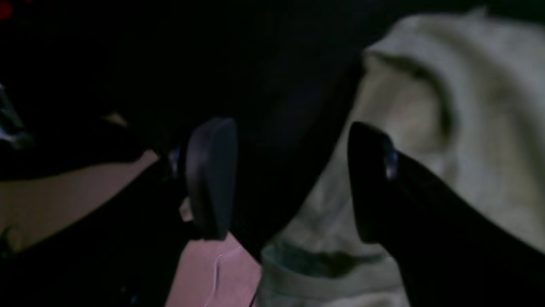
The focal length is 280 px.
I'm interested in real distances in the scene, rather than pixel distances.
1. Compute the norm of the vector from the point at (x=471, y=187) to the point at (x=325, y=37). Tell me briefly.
Just about 0.130 m.
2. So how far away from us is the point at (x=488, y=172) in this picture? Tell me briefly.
Estimated at 0.159 m.
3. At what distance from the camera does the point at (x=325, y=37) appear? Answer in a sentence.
Its depth is about 0.183 m.
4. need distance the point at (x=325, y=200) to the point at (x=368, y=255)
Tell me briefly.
Best guess: 0.045 m.
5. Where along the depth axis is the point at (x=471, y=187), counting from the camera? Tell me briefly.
Somewhere near 0.161 m.
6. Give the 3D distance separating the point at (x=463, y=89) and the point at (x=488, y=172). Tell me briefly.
Close to 0.052 m.
